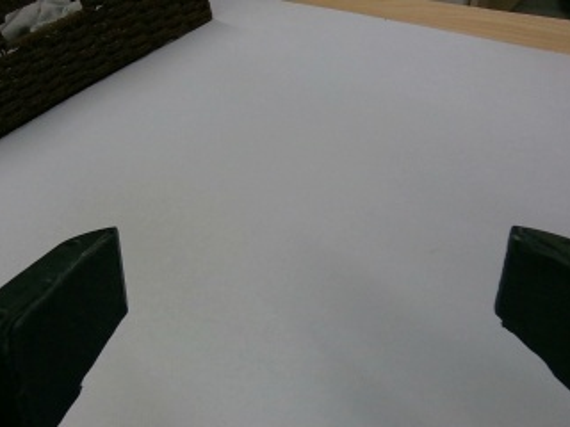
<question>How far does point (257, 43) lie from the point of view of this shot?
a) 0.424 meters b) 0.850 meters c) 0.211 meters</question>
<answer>a</answer>
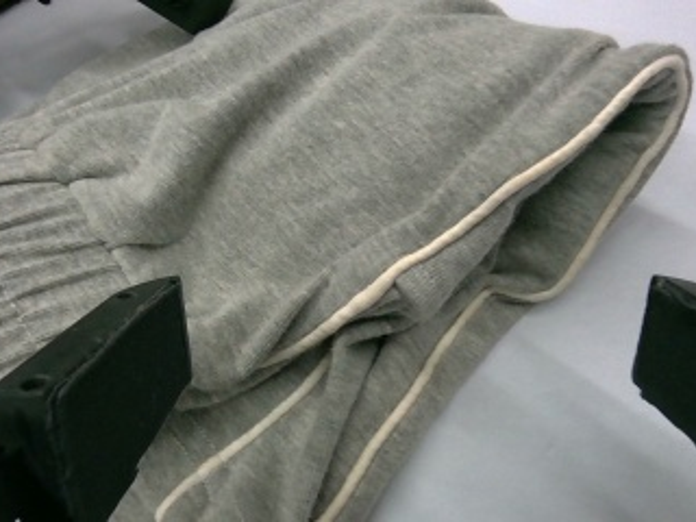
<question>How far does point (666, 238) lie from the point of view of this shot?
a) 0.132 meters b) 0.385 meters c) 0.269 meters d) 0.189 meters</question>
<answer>a</answer>
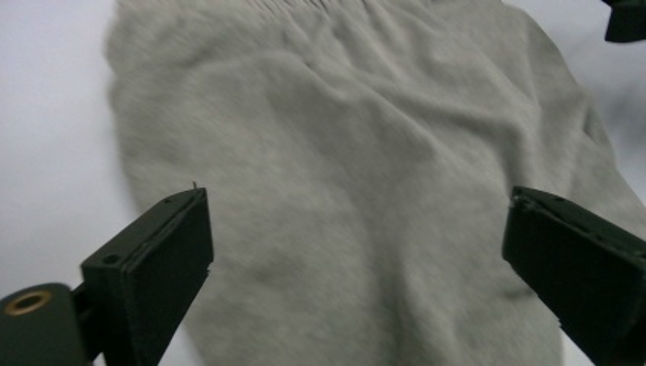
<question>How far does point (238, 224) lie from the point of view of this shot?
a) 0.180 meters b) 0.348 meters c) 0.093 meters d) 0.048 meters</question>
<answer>a</answer>
